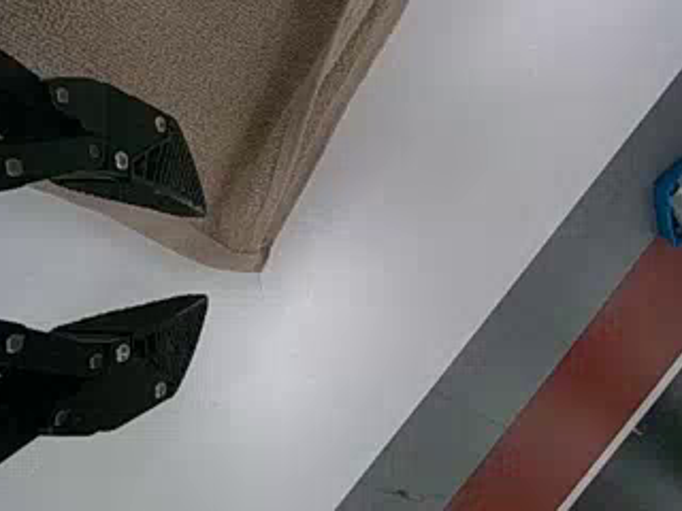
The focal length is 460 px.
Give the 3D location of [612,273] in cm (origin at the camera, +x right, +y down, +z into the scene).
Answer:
(109.6, 7.3, 180.5)

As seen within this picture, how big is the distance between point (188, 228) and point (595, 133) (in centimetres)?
31.2

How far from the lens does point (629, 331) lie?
2.02 meters

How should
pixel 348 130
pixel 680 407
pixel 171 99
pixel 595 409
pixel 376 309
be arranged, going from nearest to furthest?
1. pixel 171 99
2. pixel 348 130
3. pixel 376 309
4. pixel 595 409
5. pixel 680 407

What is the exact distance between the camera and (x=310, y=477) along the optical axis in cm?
36.8

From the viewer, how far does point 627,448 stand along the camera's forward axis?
2.45 m

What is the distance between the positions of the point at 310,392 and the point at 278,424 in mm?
32

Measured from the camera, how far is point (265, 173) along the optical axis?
260 millimetres

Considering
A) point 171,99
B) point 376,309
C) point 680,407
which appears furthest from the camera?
point 680,407

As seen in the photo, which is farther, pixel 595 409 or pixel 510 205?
pixel 595 409

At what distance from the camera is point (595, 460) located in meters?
2.35

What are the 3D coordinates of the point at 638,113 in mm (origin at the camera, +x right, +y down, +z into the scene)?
(243, -116, 363)

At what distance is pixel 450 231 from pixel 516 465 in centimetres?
210.1

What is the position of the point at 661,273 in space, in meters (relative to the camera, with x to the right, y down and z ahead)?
(1.412, 0.080, 1.953)

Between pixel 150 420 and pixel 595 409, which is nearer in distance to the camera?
pixel 150 420

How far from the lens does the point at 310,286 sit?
1.002 ft

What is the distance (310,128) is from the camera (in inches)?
10.33

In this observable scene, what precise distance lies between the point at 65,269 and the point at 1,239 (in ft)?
0.10

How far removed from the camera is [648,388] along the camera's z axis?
7.533 ft

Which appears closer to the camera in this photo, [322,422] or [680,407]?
[322,422]

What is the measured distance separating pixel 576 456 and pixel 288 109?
2.57m

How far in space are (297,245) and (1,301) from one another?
0.509 feet

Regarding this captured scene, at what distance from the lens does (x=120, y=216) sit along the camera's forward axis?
0.24 meters
